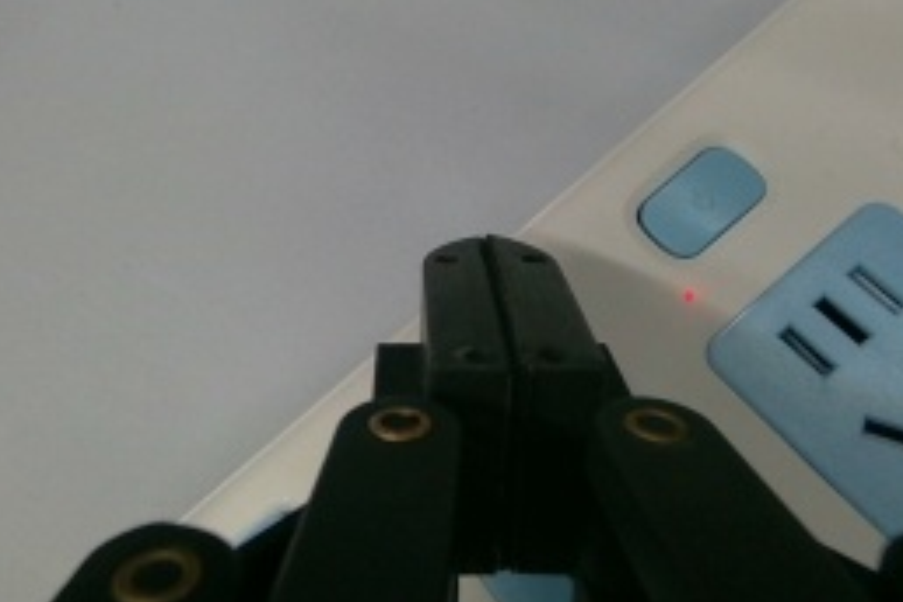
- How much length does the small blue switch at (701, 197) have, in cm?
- 1.9 centimeters.
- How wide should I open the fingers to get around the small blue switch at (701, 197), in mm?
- 11 millimeters.
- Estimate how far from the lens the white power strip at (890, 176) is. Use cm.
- 10.6 centimeters.
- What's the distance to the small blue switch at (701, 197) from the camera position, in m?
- 0.112 meters.
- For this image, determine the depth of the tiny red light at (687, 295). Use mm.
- 108 millimeters.
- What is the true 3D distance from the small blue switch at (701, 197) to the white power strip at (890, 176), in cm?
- 2.5 centimeters.
